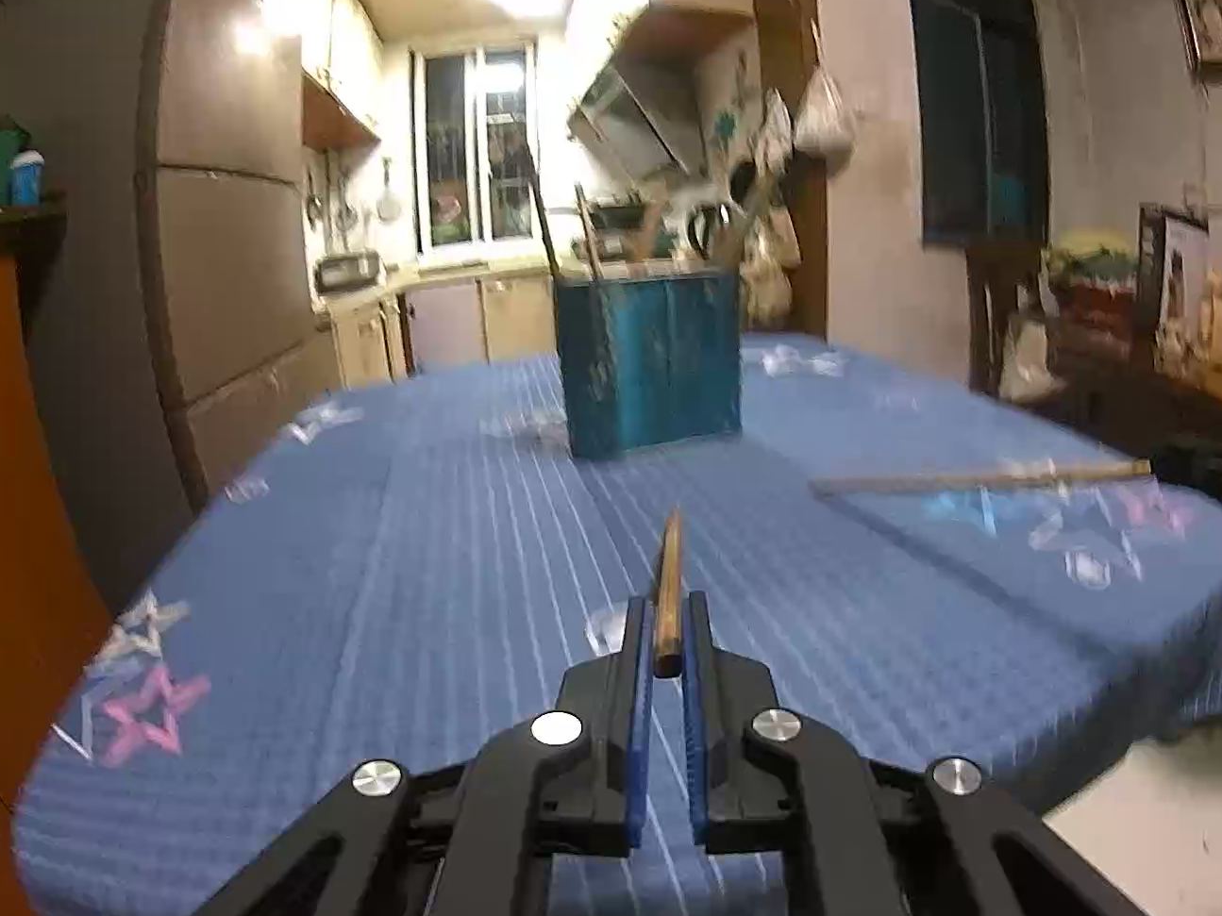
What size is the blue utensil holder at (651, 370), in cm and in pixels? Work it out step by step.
Real size ~ 14.0 cm
Edge pixels: (560, 370), (739, 359)
Apparent size = sqrt((739 - 560)**2 + (370 - 359)**2) = 179 px
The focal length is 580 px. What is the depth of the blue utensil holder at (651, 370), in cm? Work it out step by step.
Distance = focal length * real size / apparent size = 580 * 14.0 / 179 = 45.4 cm
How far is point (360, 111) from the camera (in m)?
2.092
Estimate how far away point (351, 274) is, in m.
2.609
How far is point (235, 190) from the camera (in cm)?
67.3
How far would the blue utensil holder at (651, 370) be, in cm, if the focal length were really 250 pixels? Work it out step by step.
Distance = focal length * real size / apparent size = 250 * 14.0 / 179 = 19.6 cm
